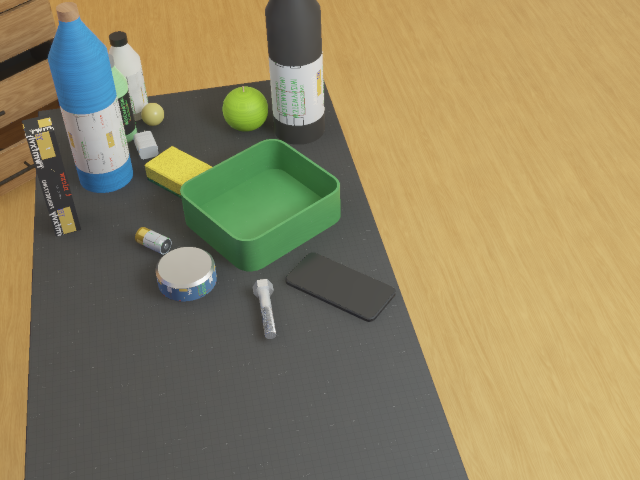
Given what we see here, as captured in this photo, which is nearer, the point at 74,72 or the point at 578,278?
the point at 74,72

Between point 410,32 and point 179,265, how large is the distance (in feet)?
6.27

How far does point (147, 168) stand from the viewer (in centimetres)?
153.9

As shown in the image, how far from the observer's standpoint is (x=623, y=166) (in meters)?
2.53

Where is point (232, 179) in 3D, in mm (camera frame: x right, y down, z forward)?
(-140, -97, 1523)

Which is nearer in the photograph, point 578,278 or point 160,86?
point 578,278

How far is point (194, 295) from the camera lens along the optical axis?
1.35m

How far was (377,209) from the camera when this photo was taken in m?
2.44

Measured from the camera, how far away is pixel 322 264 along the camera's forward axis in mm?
1391

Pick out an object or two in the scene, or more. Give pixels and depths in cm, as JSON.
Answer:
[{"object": "battery", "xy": [153, 240], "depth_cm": 141.9}, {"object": "can", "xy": [186, 274], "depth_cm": 134.7}]

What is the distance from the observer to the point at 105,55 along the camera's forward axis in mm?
1409

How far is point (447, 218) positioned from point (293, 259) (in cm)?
105.6

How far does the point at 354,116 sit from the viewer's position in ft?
8.98

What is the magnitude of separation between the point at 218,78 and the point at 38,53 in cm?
53.1

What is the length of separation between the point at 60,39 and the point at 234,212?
0.36 m

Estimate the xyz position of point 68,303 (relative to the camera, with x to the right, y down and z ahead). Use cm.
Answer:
(-36.0, 9.1, 136.1)

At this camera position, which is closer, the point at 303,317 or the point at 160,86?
the point at 303,317

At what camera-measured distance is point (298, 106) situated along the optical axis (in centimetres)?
156.6
